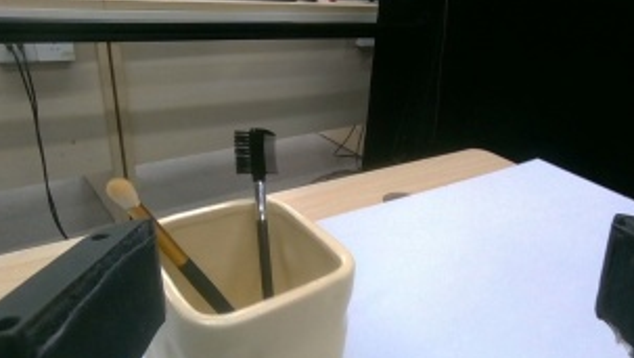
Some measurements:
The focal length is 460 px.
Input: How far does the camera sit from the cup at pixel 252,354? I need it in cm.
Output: Roughly 17.5 cm.
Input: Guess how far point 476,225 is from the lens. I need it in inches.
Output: Roughly 18.3 in.
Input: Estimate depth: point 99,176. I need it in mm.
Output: Roughly 1438 mm.
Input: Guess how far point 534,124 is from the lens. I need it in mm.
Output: Roughly 1285 mm.
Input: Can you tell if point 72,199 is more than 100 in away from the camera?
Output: No.
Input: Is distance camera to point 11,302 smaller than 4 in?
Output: Yes.
